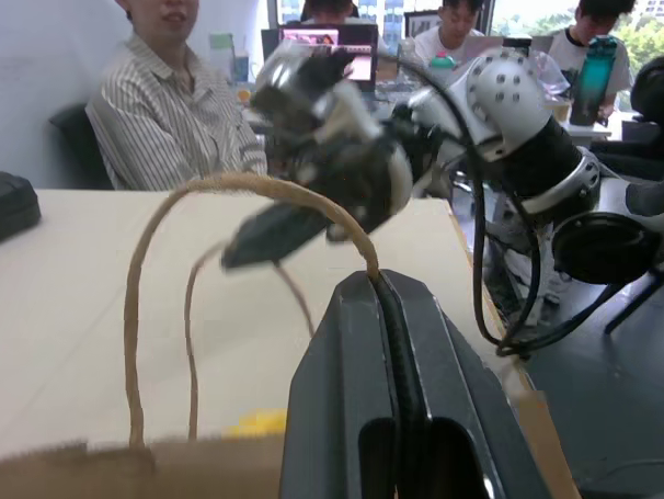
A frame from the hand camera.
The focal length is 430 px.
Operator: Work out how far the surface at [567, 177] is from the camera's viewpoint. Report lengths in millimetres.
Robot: 308 mm
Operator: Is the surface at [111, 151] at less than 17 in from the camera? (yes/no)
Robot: no
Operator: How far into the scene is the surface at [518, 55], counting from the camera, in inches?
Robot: 11.8 in
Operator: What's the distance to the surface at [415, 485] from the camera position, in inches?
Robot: 2.5 in
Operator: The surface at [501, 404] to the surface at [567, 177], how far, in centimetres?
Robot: 29.3 cm
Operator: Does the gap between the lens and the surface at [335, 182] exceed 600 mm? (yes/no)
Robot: no
